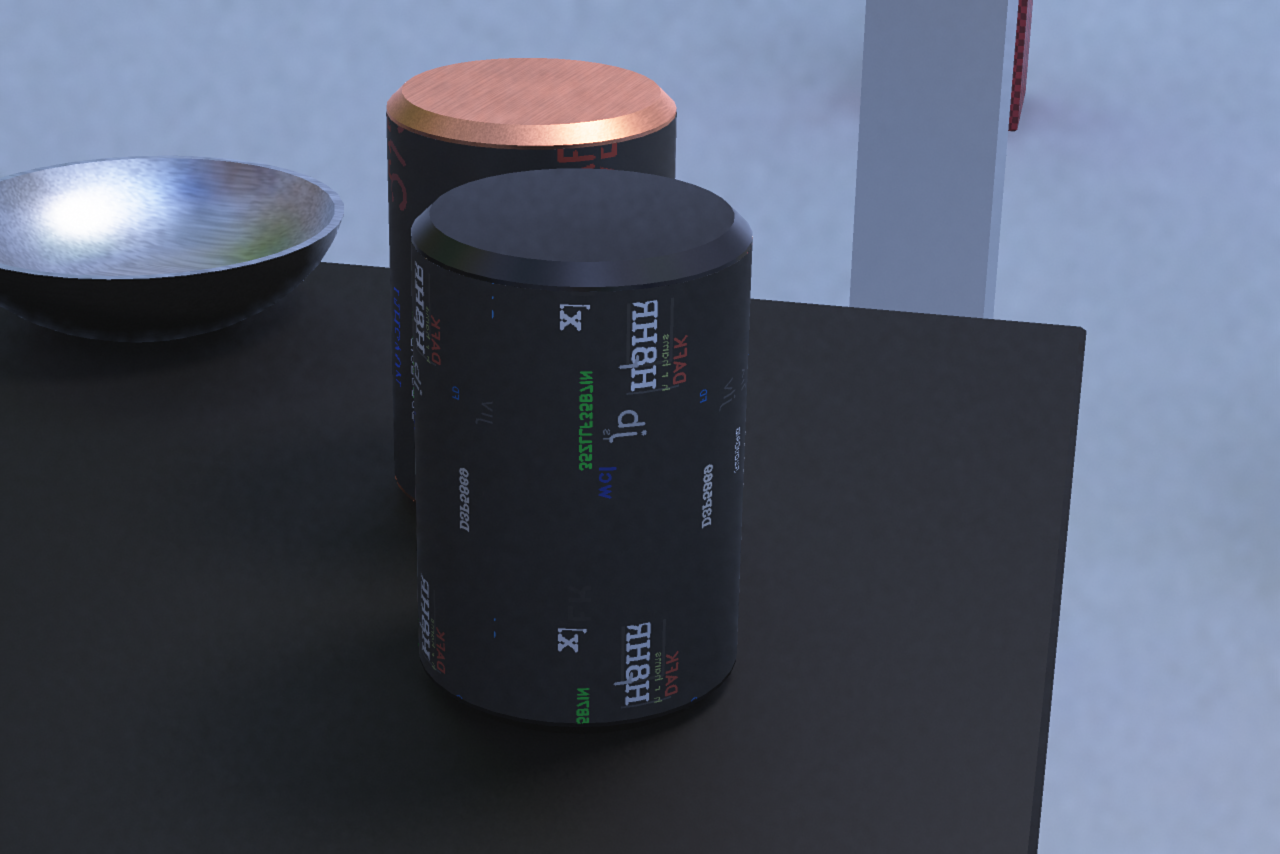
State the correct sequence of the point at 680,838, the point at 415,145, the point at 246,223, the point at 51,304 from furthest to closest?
the point at 246,223, the point at 51,304, the point at 415,145, the point at 680,838

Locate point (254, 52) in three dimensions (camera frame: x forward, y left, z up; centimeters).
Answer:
(398.8, 63.8, 61.9)

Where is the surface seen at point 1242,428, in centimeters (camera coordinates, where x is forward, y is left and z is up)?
(257.1, -64.2, -0.2)

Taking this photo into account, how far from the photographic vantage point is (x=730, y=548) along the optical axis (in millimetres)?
536

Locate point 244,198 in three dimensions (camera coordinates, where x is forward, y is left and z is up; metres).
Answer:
(0.814, 0.133, 0.077)

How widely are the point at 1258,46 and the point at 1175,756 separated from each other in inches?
97.81

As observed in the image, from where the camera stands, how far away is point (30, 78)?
12.497 feet

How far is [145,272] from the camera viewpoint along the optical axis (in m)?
0.799

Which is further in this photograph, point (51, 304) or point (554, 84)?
point (51, 304)

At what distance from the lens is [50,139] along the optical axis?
11.470 feet

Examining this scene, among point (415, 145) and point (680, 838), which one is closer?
point (680, 838)

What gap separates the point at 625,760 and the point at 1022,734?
0.089 meters

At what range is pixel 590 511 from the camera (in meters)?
0.508

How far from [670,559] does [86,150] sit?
10.057 feet

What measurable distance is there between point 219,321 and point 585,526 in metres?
0.262

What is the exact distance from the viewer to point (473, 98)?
60.6cm

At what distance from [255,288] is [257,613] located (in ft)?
0.561

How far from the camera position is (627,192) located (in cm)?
53.5

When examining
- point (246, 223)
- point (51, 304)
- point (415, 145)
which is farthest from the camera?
point (246, 223)

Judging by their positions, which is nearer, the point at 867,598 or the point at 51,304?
the point at 867,598

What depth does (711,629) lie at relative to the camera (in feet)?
1.758

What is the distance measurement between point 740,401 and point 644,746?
0.079 meters

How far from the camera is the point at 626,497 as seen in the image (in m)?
0.508
